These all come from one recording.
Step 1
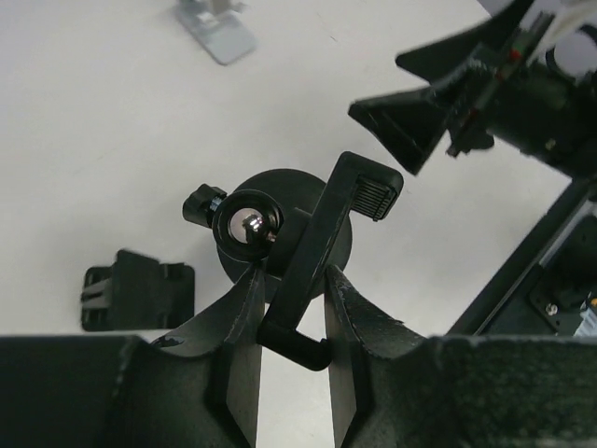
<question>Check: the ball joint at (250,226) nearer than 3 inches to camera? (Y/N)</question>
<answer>N.</answer>
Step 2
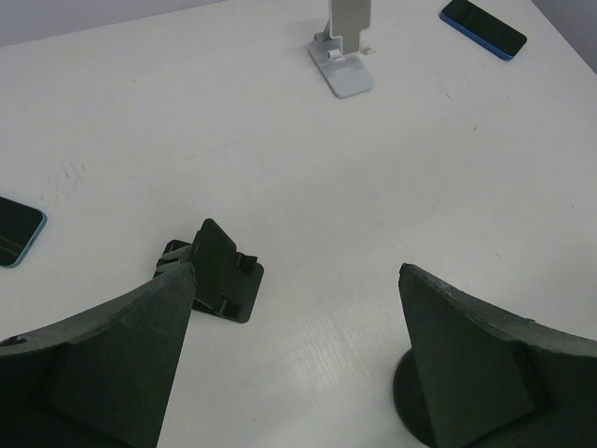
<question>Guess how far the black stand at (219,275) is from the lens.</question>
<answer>I'd say 13.8 inches.</answer>
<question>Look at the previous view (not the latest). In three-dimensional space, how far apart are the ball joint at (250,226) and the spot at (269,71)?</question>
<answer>It comes to 17.1 inches.</answer>
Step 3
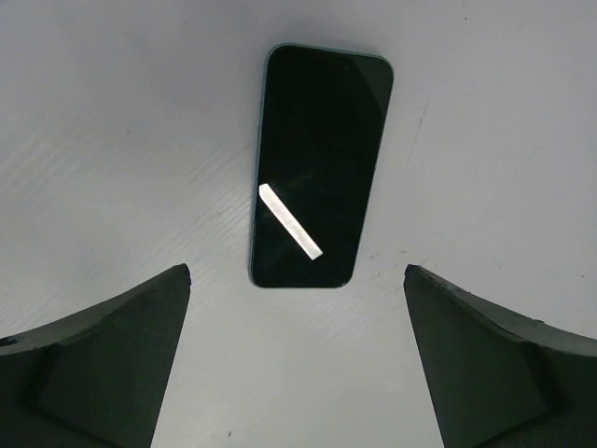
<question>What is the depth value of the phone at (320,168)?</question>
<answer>That's 8.6 inches.</answer>
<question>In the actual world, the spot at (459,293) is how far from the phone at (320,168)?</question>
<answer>Best guess: 5.0 inches.</answer>
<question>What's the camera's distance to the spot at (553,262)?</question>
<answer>About 11.6 inches.</answer>
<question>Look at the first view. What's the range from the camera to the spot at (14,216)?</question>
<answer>Maybe 15.5 inches.</answer>
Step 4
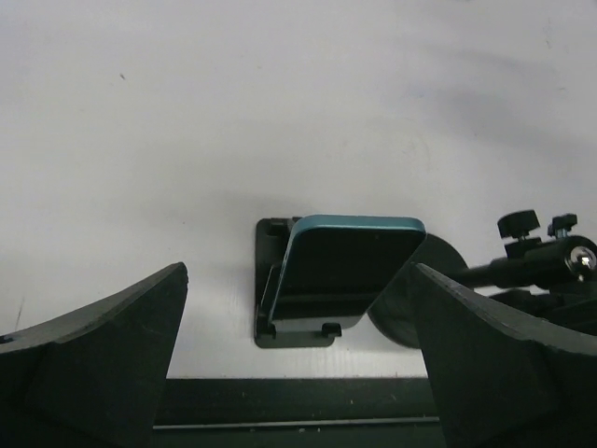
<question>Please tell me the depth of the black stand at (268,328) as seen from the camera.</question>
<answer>The camera is 11.7 inches from the black stand at (268,328).</answer>
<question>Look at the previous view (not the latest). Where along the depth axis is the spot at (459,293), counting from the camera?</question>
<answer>Approximately 4.3 inches.</answer>
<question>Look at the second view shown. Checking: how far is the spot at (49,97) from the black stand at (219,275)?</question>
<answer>approx 14.0 inches</answer>
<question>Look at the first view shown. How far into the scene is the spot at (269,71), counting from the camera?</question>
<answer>20.0 inches or so.</answer>
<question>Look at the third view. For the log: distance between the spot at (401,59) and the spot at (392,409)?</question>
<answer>roughly 11.4 inches</answer>
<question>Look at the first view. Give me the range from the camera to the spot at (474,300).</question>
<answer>19.4 inches, roughly.</answer>
